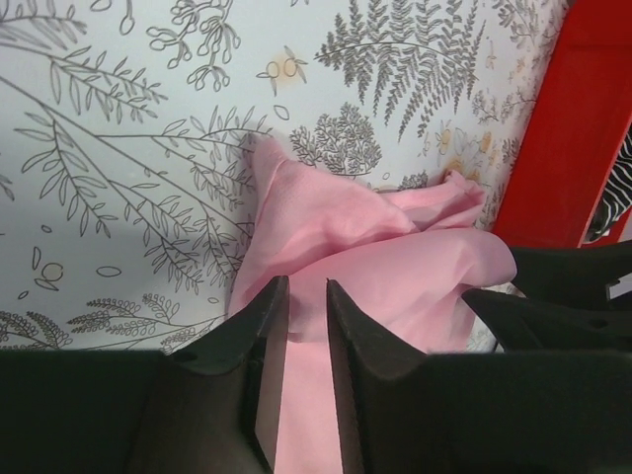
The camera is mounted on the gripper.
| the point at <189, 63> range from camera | 126 mm |
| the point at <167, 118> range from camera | 127 mm |
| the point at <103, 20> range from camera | 105 mm |
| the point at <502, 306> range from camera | 263 mm |
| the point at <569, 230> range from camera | 339 mm |
